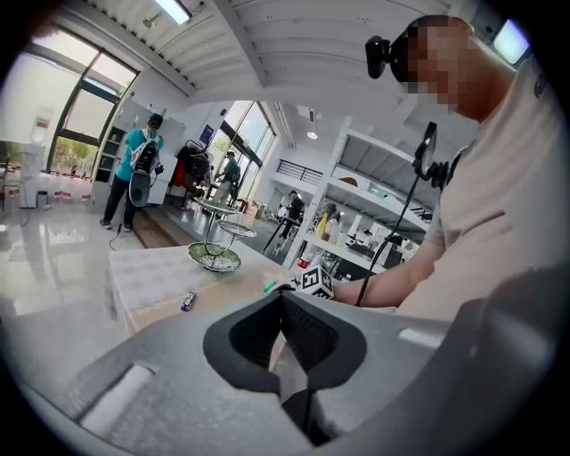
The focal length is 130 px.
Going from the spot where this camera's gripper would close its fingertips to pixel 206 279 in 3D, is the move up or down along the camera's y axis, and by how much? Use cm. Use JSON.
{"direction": "down", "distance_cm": 14.6}

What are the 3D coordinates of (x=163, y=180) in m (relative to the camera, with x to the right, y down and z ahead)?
(-2.303, -0.888, 2.033)

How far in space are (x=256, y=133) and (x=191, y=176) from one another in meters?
3.937

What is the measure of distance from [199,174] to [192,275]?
3012 mm

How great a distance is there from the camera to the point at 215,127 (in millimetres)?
2938

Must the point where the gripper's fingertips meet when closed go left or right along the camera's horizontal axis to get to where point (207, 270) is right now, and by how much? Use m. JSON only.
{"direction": "left", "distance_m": 0.317}

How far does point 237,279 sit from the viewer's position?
0.547 metres

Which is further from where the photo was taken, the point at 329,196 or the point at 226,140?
the point at 226,140

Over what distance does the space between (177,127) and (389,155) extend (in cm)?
334.7

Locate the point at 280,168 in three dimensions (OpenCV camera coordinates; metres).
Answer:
(-0.146, -3.100, 6.938)

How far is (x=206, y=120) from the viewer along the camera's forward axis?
2.596 meters

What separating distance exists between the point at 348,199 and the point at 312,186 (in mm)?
5838

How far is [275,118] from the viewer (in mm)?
5022

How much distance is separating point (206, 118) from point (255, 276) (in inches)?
154.79

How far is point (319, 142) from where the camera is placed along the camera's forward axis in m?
6.037

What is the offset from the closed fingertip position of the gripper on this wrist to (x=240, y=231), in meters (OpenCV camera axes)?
(-0.208, -0.031, 0.505)

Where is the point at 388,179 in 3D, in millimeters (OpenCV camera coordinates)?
(1105, -489, 1158)

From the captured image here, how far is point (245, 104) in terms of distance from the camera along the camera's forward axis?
12.174 feet

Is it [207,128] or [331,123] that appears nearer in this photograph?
[207,128]

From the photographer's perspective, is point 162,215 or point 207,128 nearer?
point 162,215

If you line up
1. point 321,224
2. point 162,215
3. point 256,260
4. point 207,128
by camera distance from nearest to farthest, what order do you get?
point 256,260, point 321,224, point 162,215, point 207,128

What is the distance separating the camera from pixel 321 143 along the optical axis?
602.2 centimetres

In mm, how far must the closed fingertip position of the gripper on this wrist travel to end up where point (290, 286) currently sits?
304

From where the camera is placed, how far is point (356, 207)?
1217mm

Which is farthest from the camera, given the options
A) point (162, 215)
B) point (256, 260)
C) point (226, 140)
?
point (226, 140)

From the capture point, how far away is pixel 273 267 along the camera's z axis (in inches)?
32.33

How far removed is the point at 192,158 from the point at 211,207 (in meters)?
2.876
